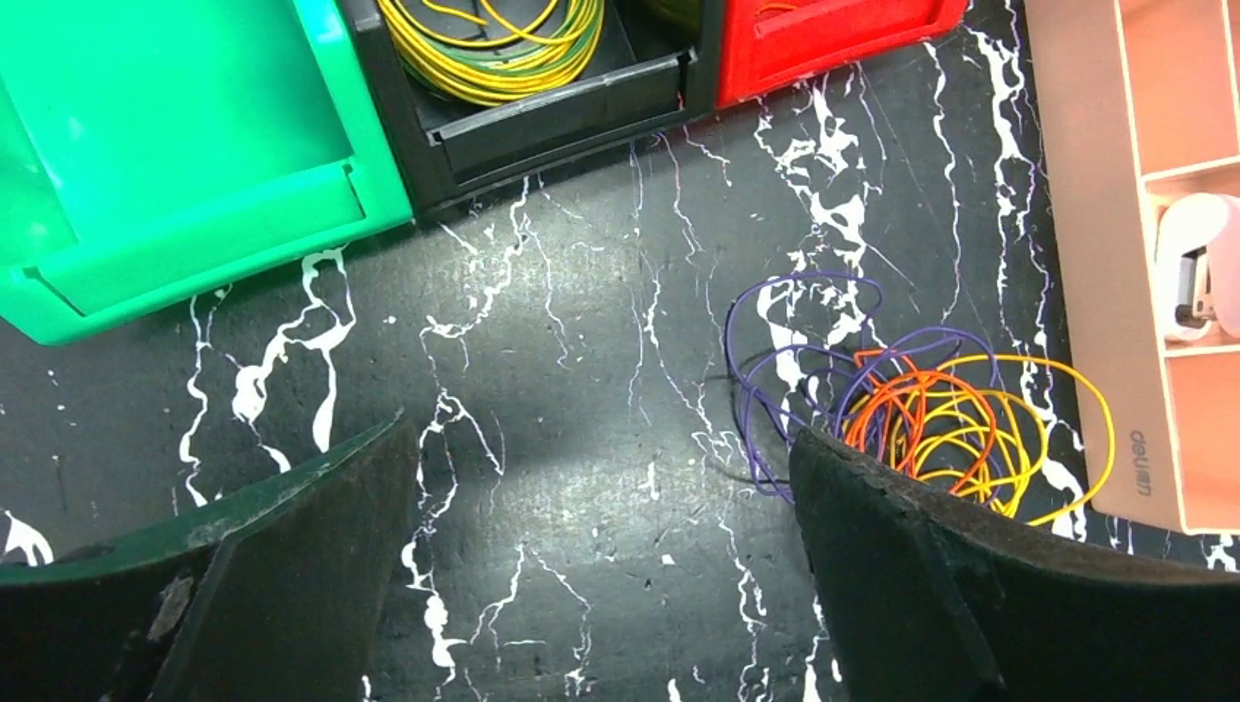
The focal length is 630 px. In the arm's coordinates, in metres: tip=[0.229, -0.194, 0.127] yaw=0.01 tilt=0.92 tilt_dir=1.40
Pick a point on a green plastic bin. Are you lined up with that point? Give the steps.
Green plastic bin: pixel (195, 154)
Spot straight below the gripper: (536, 406)
Error right in the image ~ -0.125 m
Error up in the image ~ 0.091 m
Image right, in the arm's axes = (cos(yaw), sin(yaw)) = (cos(0.01), sin(0.01)) = (1.000, 0.010)
Image up, in the arm's axes = (-sin(yaw), cos(yaw)) = (-0.010, 1.000)
Move = error right * image right + error up * image up = -0.125 * (1.000, 0.010) + 0.091 * (-0.010, 1.000) = (-0.126, 0.090) m
New position = tip + move = (0.229, -0.194) + (-0.126, 0.090) = (0.103, -0.104) m
Length of the move = sqrt((-0.126)**2 + 0.090**2) = 0.155 m
Lined up (within 0.02 m)? 0.155 >= 0.02, so no
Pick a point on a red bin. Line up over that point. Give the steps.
Red bin: pixel (790, 37)
Spot straight below the gripper: (536, 406)
Error right in the image ~ 0.087 m
Error up in the image ~ 0.139 m
Image right, in the arm's axes = (cos(yaw), sin(yaw)) = (cos(0.01), sin(0.01)) = (1.000, 0.010)
Image up, in the arm's axes = (-sin(yaw), cos(yaw)) = (-0.010, 1.000)
Move = error right * image right + error up * image up = 0.087 * (1.000, 0.010) + 0.139 * (-0.010, 1.000) = (0.086, 0.140) m
New position = tip + move = (0.229, -0.194) + (0.086, 0.140) = (0.315, -0.054) m
Length of the move = sqrt(0.086**2 + 0.140**2) = 0.164 m
Already lined up (within 0.02 m)? 0.164 >= 0.02, so no
